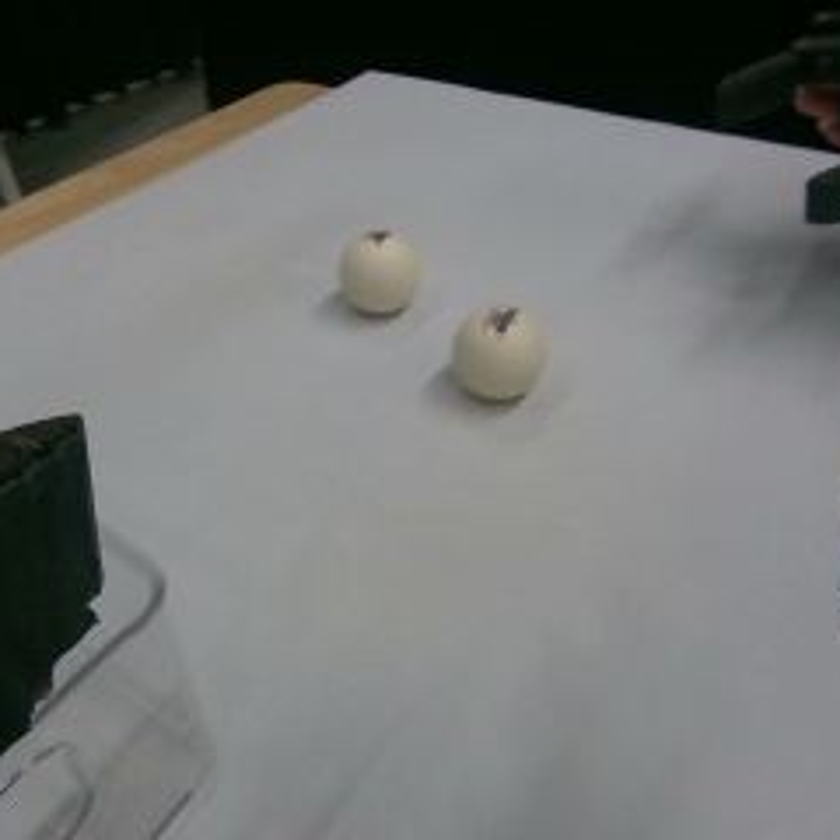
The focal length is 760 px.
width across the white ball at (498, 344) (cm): 3.9
